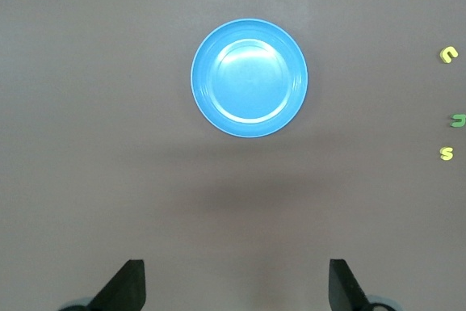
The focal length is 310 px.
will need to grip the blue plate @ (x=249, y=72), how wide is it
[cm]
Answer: 19.6
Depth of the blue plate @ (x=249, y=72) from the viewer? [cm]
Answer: 54.4
